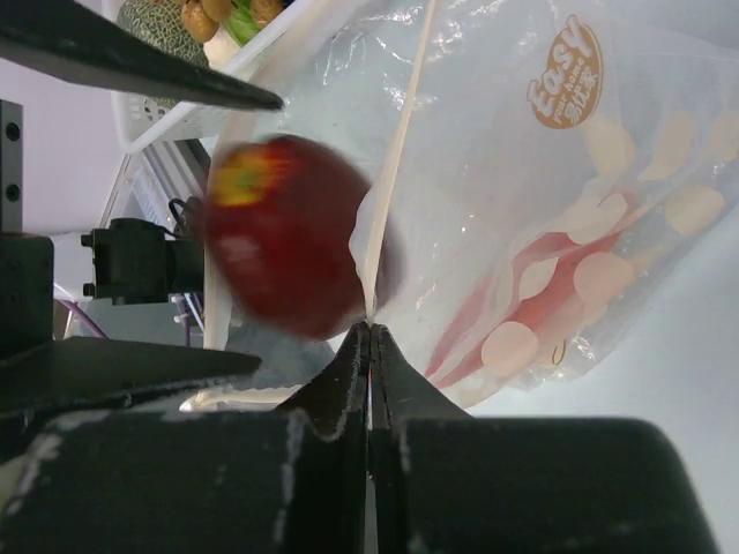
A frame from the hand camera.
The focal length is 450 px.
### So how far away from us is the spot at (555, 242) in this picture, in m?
0.295m, roughly.

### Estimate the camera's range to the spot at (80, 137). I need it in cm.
About 66.1cm.

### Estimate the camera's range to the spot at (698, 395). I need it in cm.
It's 25.3cm away.

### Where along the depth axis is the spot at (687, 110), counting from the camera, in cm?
That's 25.1cm.

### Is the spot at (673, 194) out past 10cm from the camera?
yes

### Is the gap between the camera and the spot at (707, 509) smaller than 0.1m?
no

